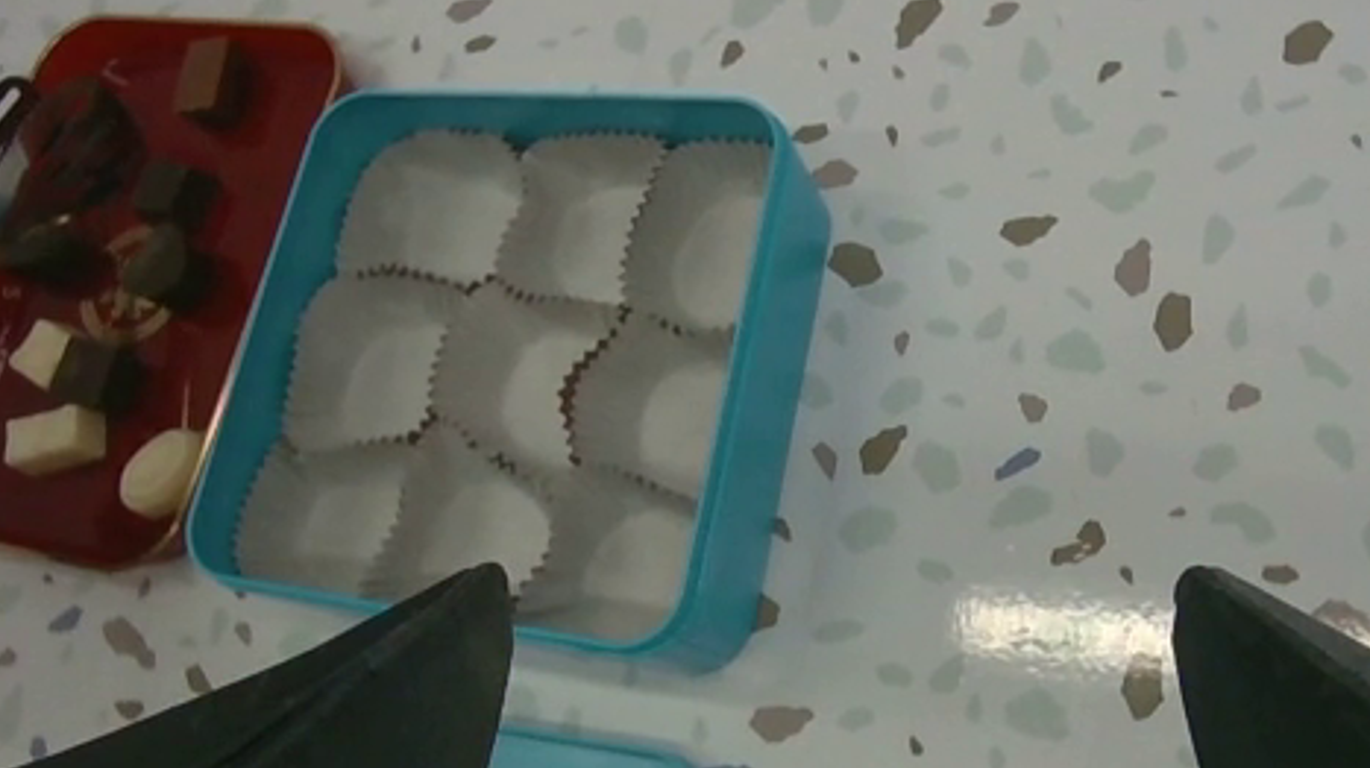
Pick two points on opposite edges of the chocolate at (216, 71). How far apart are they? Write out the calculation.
Real size: about 4.0 cm
Edges: (203, 125), (225, 37)
Size in the image = sqrt((225 - 203)^2 + (125 - 37)^2) = 91 px
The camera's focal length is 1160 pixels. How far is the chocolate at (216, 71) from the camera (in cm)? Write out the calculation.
Distance from the camera = focal length * real size / size in the image = 1160 * 4.0 / 91 = 51.0 cm
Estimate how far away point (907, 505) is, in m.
0.384
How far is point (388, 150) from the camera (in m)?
0.443
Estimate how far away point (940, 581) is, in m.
0.374
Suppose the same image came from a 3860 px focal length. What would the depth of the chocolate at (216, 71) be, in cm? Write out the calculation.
Distance from the camera = focal length * real size / size in the image = 3860 * 4.0 / 91 = 169.7 cm
